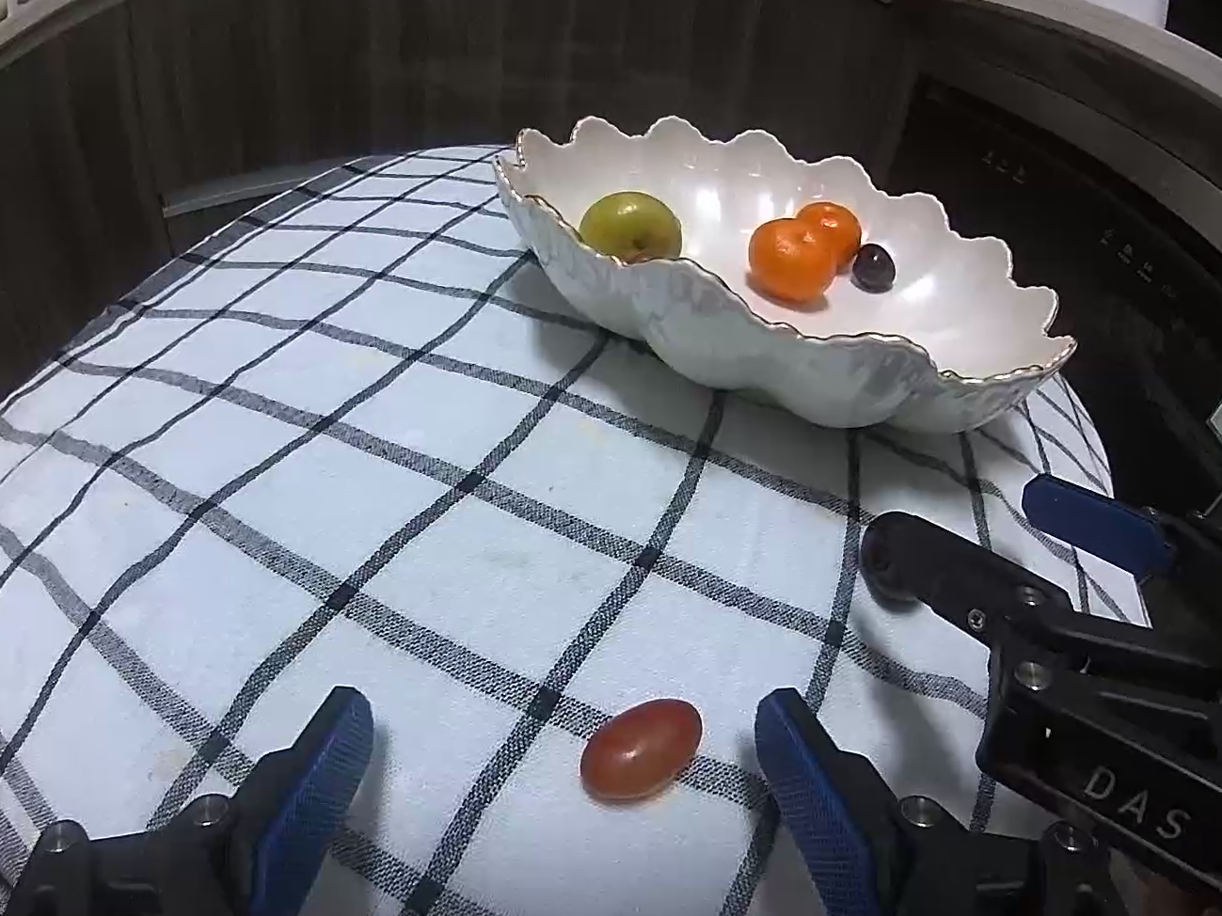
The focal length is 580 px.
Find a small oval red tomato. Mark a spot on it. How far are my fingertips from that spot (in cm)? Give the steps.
Where the fingertips would meet: pixel (561, 692), depth ~ 13.1 cm
Small oval red tomato: pixel (641, 748), depth ~ 11.6 cm
Forward = object depth - fingertip depth = 11.6 - 13.1 = -1.5 cm
Right of the fingertips ~ 1.7 cm
Down from the fingertips ~ 0.9 cm
Total distance = sqrt(forward**2 + right**2 + down**2) = sqrt((-1.5)**2 + 1.7**2 + 0.9**2) = 2.4 cm
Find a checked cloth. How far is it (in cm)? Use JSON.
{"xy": [381, 485], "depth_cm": 17.7}
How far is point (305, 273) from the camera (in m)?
0.265
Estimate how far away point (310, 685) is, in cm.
13.3
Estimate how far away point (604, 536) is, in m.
0.171
